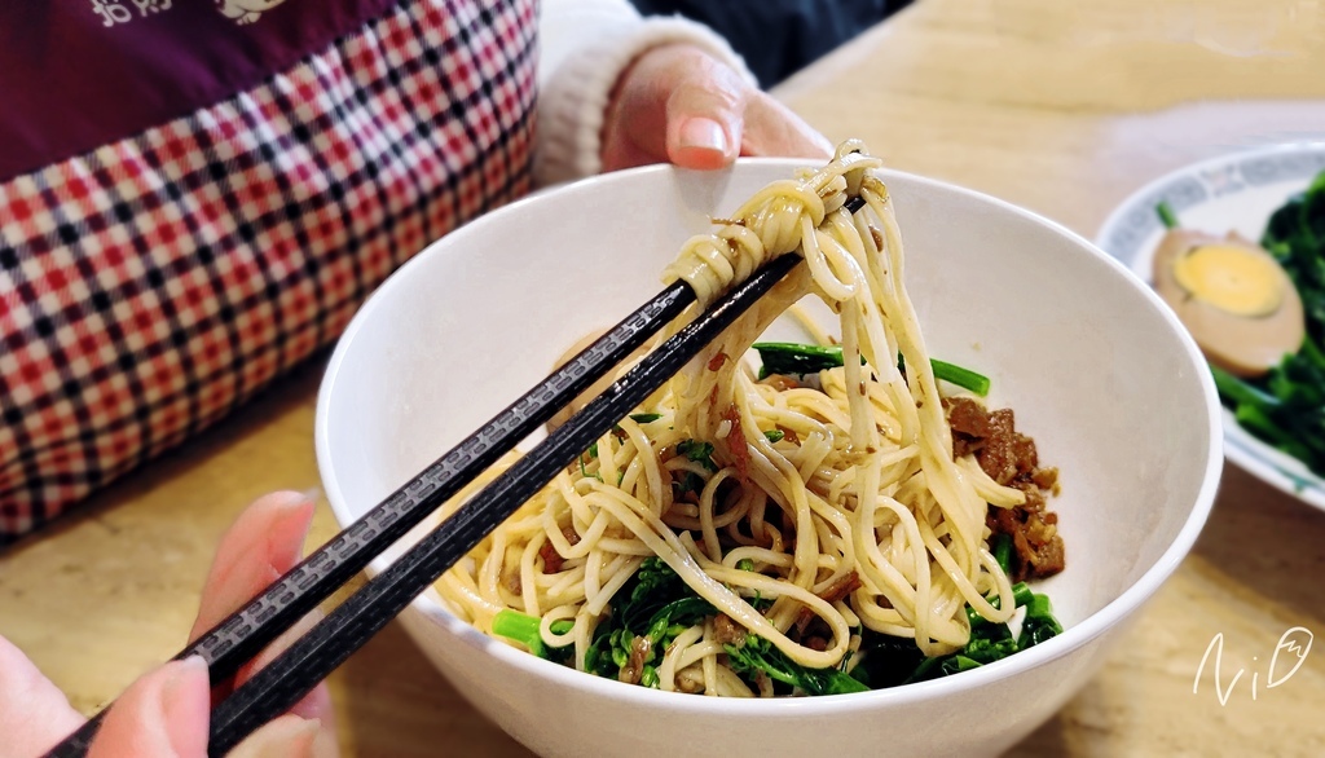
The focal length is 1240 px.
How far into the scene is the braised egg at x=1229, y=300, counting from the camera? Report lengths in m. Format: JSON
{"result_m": 0.390}
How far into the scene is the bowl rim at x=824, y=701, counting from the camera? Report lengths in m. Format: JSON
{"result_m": 0.209}
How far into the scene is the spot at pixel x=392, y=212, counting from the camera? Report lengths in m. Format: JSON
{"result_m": 0.382}
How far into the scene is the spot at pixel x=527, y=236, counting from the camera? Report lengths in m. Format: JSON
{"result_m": 0.315}
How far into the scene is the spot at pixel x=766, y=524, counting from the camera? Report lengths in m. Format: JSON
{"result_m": 0.288}
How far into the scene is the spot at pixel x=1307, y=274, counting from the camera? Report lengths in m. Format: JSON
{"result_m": 0.416}
